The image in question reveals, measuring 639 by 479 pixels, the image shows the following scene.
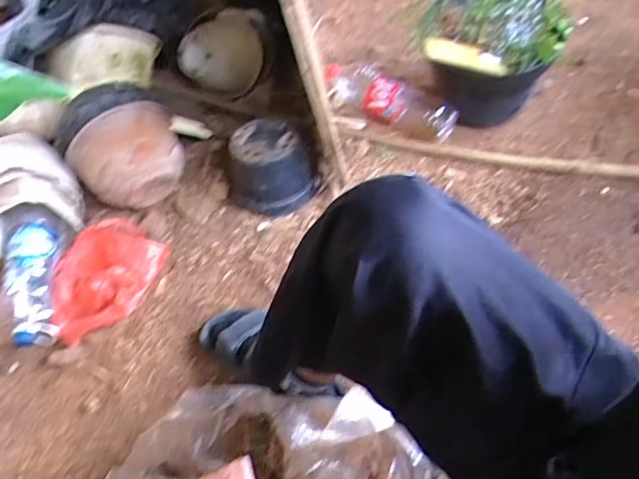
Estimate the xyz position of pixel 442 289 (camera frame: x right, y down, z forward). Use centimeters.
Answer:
(8.4, 3.4, 35.0)

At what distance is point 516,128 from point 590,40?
0.342 m

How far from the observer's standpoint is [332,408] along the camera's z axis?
70.6cm

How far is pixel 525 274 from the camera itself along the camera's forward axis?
37.1cm

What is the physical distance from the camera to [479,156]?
43.15 inches

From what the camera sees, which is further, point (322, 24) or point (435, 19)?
point (322, 24)

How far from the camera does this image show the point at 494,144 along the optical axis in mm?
1104

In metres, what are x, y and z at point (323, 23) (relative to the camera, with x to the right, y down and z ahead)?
(0.010, -0.562, 1.328)

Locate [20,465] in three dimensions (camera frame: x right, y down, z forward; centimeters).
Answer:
(-45.9, 34.6, 78.4)

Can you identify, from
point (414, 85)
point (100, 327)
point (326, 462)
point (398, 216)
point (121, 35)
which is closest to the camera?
point (398, 216)

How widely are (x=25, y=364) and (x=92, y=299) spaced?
150 millimetres

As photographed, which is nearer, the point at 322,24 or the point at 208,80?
the point at 208,80

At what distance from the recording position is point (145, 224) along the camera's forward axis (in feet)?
3.273

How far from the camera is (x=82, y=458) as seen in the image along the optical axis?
77.7cm

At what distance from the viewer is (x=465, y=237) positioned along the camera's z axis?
361 mm

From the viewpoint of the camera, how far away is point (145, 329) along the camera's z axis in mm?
903

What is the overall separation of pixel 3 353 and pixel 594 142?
1.209 meters

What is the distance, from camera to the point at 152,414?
2.664 feet

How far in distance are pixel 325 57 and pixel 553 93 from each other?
564mm

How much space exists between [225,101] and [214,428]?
0.768 metres

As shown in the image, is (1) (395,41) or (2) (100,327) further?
(1) (395,41)

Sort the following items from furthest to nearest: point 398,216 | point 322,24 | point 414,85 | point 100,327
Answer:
1. point 322,24
2. point 414,85
3. point 100,327
4. point 398,216

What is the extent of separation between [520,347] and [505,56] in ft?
2.745
